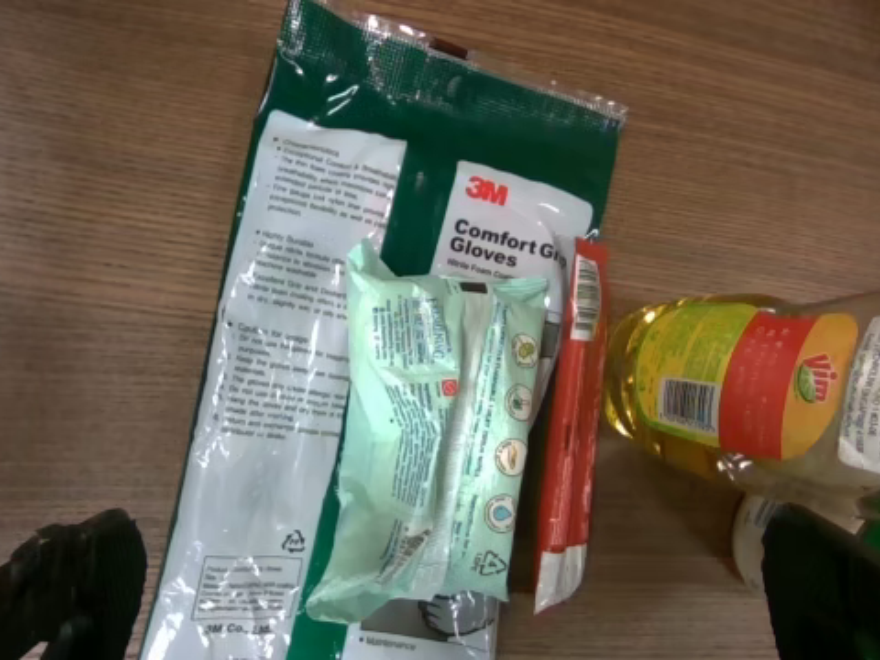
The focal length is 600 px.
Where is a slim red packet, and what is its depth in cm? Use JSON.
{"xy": [565, 506], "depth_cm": 23.1}
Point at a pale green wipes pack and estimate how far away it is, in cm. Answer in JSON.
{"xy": [446, 330], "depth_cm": 19.5}
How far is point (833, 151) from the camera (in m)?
0.282
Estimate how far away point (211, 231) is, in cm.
21.7
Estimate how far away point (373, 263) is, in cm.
20.0
